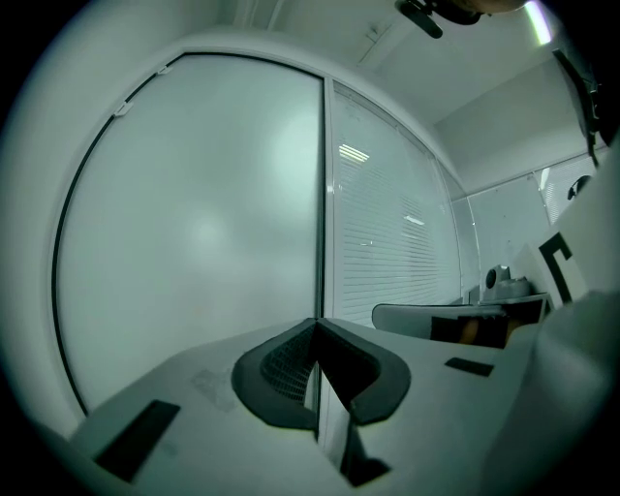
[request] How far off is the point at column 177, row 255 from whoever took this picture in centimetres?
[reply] around 27.0cm
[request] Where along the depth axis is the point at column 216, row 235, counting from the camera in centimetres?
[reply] around 31.4cm
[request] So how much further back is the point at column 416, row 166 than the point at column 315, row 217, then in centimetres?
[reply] around 38.1cm
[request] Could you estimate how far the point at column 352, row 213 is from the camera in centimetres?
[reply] around 47.7cm
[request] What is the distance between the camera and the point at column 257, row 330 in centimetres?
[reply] around 32.0cm
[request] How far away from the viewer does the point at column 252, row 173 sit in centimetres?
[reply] around 36.8cm
